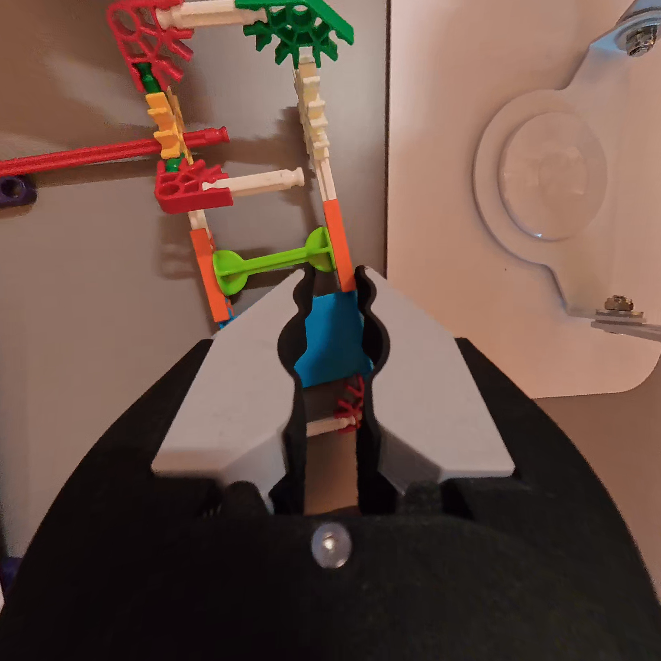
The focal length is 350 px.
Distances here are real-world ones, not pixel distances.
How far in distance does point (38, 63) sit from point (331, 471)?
20.8cm

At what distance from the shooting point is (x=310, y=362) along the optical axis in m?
0.149

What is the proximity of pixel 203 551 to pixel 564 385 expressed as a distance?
0.200 meters

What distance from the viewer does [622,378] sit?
0.197 metres

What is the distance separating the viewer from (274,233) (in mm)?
153

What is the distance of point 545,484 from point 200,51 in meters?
0.186

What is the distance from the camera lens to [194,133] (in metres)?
0.133

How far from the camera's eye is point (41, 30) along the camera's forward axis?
126 millimetres

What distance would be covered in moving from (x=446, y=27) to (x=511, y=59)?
3.7cm

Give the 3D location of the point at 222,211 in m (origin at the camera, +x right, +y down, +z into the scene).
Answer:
(-0.047, -0.052, 0.148)

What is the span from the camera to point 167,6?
9.6 cm

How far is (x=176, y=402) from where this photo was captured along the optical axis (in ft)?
0.254

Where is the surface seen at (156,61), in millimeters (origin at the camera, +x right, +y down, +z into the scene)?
(-56, -86, 106)

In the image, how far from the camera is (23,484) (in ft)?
0.485

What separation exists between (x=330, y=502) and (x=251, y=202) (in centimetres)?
14.5

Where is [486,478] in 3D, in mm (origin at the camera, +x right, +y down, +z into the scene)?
(28, 26, 64)

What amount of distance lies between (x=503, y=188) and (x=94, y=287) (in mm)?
187

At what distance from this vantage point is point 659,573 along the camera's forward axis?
22.4cm
